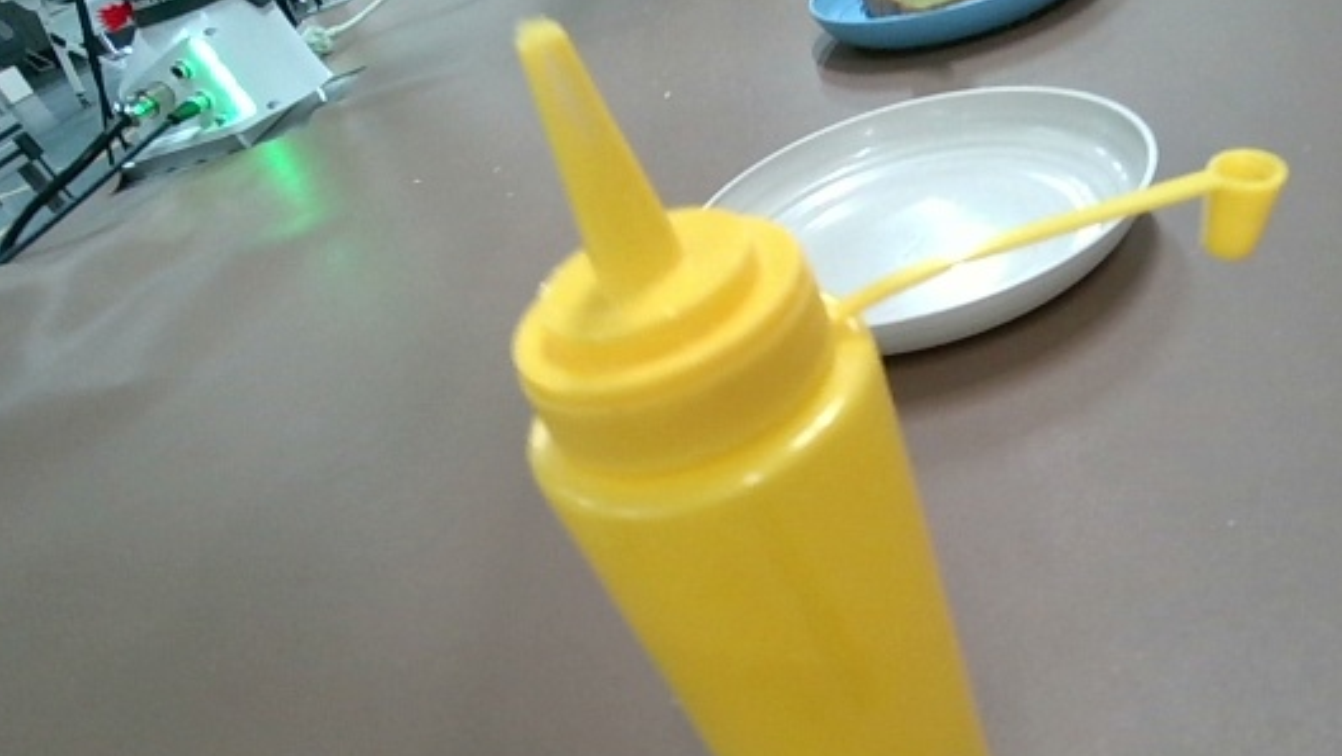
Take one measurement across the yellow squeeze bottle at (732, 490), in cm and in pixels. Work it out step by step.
Real span ~ 4.1 cm
Endpoints: (598, 575), (886, 394)
Span in pixels = sqrt((886 - 598)**2 + (575 - 394)**2) = 340 px
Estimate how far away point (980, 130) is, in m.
0.455
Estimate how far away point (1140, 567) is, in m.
0.257
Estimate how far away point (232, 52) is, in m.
0.962
